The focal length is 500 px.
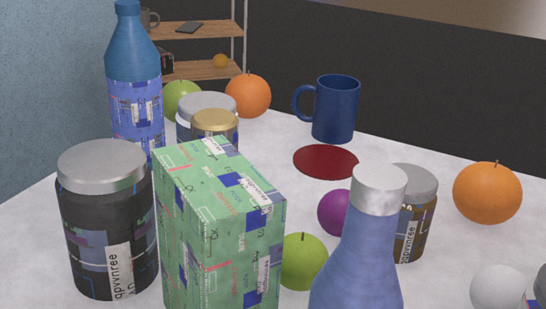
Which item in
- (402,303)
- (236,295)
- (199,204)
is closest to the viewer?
(402,303)

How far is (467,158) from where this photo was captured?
8.185 ft

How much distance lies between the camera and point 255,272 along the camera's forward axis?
365 mm

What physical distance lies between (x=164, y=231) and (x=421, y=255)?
0.296 metres

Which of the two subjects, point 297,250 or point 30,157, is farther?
point 30,157

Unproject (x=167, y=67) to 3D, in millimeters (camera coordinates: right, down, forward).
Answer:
(-403, -329, 1884)

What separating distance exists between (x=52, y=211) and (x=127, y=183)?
227 mm

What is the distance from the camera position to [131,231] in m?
0.446

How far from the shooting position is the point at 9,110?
772 mm

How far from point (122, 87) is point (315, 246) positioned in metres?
0.315

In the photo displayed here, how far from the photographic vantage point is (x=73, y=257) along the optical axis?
459 millimetres

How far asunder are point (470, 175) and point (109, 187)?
1.373ft

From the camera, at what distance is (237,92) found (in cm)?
79.9

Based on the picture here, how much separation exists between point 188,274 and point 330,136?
0.442m

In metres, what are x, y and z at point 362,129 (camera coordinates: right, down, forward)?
(0.487, -0.135, 2.703)

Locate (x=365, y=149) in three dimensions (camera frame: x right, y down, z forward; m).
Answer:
(0.144, -0.008, 0.772)

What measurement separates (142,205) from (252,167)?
0.126 metres

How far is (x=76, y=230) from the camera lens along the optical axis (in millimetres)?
435

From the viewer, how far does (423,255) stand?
0.564m

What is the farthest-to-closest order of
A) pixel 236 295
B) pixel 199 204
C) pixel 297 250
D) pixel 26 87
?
pixel 26 87
pixel 297 250
pixel 236 295
pixel 199 204

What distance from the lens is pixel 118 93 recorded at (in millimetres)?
623

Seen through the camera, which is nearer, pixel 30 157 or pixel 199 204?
pixel 199 204

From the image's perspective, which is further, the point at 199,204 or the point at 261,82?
the point at 261,82
